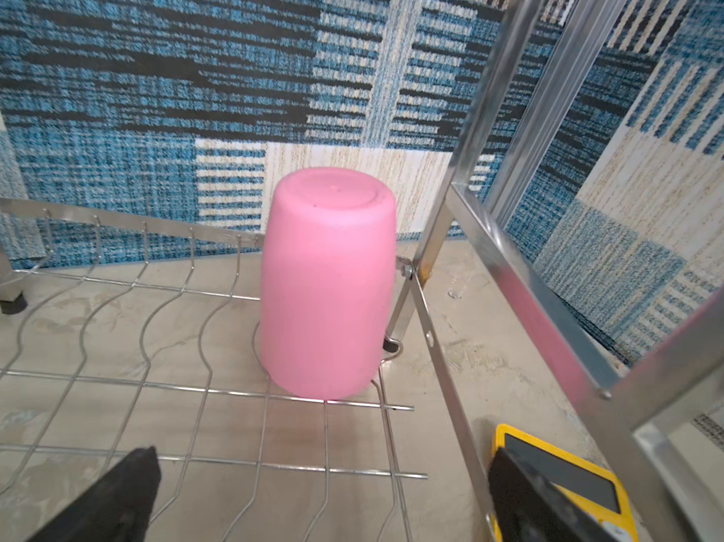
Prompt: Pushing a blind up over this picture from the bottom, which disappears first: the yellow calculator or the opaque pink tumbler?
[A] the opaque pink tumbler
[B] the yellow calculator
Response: [B] the yellow calculator

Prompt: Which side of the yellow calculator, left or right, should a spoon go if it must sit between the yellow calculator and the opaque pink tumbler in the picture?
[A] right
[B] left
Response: [B] left

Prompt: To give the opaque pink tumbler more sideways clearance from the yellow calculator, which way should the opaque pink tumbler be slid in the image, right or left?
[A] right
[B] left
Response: [B] left

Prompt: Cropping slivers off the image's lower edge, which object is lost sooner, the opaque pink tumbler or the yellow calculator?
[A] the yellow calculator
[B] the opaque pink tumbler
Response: [A] the yellow calculator

